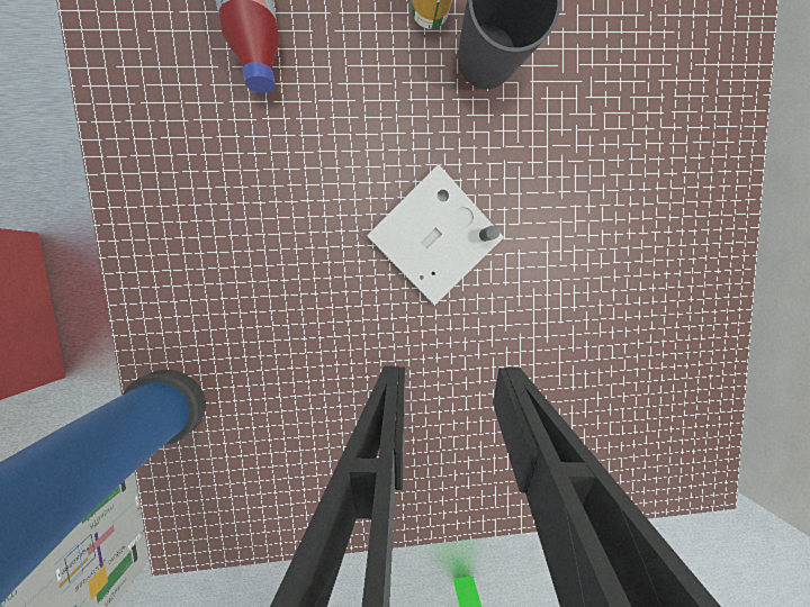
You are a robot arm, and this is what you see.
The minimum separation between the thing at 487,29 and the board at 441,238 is 4 inches.
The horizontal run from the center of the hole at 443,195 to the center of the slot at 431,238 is 2 inches.
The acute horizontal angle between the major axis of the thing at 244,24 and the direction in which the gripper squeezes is 82°.
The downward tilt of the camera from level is 82°.
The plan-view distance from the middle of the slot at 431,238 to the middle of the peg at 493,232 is 3 inches.
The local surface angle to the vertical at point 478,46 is 6°.
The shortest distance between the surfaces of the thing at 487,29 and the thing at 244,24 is 8 inches.
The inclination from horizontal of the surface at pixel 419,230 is 1°.
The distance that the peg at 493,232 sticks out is 1 inch.
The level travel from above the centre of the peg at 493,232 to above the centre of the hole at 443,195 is 3 inches.
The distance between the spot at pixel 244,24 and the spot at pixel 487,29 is 10 inches.
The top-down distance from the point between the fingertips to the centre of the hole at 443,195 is 5 inches.
